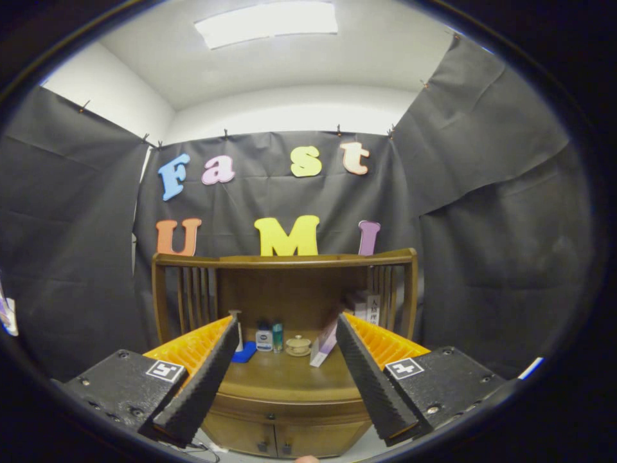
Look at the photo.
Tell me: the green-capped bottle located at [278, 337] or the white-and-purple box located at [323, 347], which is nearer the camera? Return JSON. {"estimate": "white-and-purple box"}
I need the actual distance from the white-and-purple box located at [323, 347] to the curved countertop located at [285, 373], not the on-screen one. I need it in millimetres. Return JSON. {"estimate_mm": 148}
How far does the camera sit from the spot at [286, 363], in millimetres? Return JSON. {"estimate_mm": 535}
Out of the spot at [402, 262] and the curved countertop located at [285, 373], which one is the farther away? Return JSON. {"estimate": "curved countertop located at [285, 373]"}
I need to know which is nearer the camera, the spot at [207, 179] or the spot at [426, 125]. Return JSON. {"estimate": "spot at [426, 125]"}
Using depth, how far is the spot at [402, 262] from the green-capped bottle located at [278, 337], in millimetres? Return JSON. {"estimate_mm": 525}
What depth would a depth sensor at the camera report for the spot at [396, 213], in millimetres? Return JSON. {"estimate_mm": 1111}
